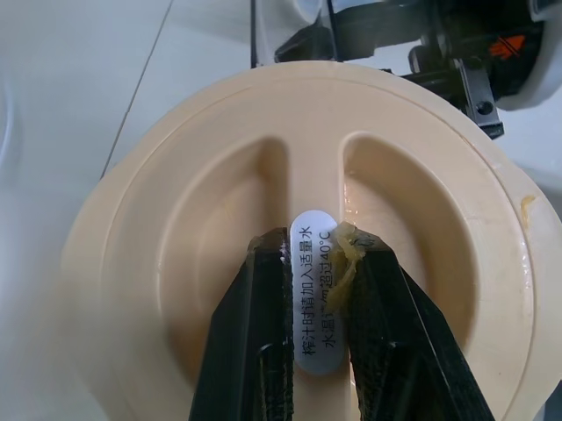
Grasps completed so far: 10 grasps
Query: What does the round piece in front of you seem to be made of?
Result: Smooth plastic
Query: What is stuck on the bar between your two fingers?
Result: A white label with Chinese writing
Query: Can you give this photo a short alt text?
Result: Black gripper fingers close around the raised bar of a round, peach-coloured lid.
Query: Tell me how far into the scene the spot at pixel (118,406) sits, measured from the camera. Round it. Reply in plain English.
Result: That's 3 inches.
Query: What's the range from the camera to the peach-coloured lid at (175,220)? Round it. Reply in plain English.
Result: I'd estimate 4 inches.
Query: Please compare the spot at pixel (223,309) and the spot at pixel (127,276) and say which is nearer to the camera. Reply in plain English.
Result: The spot at pixel (223,309).
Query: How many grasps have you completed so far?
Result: I have completed 10 grasps so far.
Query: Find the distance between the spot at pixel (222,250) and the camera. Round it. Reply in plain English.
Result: Around 4 inches.
